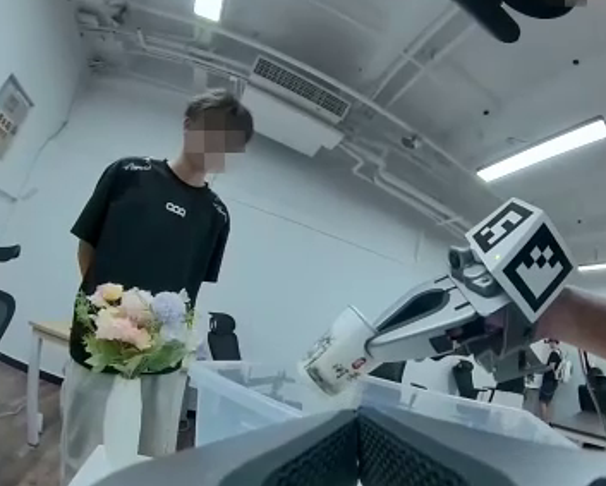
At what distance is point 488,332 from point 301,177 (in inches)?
116.10

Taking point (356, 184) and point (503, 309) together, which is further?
point (356, 184)

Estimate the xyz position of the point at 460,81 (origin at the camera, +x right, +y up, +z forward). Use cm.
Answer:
(149.3, 170.2, 215.7)

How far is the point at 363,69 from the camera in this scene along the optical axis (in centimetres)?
229.6

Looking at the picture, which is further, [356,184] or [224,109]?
[356,184]

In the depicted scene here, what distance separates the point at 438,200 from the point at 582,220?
310.5cm

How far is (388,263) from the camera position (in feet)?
10.345

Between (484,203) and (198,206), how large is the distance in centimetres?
404.2

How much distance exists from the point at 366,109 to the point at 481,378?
438.2 cm

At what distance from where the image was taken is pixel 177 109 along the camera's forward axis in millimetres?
2637

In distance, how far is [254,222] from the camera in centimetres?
275.5

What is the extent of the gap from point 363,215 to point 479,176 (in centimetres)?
142.4

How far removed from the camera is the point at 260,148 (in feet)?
9.572

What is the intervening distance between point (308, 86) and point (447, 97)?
149.8 centimetres

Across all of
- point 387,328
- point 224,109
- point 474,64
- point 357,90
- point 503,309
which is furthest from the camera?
point 357,90

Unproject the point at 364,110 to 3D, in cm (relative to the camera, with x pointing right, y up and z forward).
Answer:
(63.7, 149.6, 275.2)

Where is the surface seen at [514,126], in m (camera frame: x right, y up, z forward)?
(2.324, 1.453, 2.308)

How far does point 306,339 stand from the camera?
2665 millimetres

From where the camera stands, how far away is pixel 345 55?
7.293 ft

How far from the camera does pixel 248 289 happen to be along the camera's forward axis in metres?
2.601

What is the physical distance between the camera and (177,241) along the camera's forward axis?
83.0cm

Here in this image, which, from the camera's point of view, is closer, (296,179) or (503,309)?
(503,309)

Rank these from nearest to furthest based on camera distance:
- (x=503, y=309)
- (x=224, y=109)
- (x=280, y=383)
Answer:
(x=503, y=309)
(x=280, y=383)
(x=224, y=109)
